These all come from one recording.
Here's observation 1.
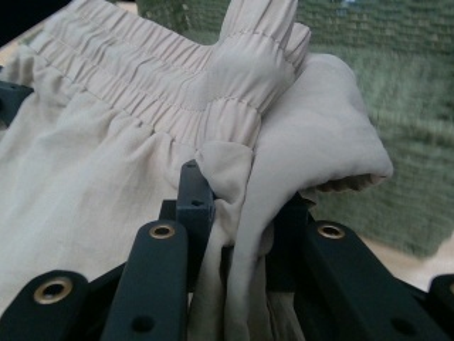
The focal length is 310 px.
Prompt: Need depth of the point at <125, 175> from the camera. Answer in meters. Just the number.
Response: 0.116

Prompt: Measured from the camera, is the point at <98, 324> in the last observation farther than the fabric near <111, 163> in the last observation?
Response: No

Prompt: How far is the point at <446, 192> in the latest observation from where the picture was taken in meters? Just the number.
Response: 0.175

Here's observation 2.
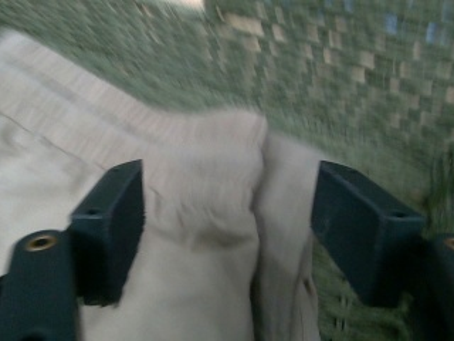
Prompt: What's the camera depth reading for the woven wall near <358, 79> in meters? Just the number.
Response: 0.157

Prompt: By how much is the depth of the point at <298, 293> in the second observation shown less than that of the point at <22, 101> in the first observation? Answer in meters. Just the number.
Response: 0.051

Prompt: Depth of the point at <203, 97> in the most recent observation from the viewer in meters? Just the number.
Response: 0.214

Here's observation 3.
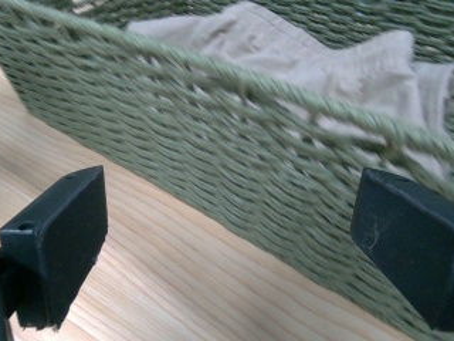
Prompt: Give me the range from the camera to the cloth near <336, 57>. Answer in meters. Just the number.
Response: 0.286

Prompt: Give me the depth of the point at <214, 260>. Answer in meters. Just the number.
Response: 0.193

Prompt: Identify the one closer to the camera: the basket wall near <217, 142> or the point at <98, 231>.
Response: point at <98, 231>

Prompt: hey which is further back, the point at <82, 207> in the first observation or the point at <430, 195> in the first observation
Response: point at <430, 195> in the first observation

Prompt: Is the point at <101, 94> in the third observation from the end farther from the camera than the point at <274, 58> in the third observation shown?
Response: No

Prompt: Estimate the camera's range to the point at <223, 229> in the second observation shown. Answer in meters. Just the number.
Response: 0.124

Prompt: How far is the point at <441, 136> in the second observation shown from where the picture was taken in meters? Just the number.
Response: 0.168

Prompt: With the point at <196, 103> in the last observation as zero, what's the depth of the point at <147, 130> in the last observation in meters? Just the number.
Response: 0.040

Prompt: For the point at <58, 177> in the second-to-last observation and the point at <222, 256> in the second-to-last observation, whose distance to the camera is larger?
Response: point at <58, 177> in the second-to-last observation

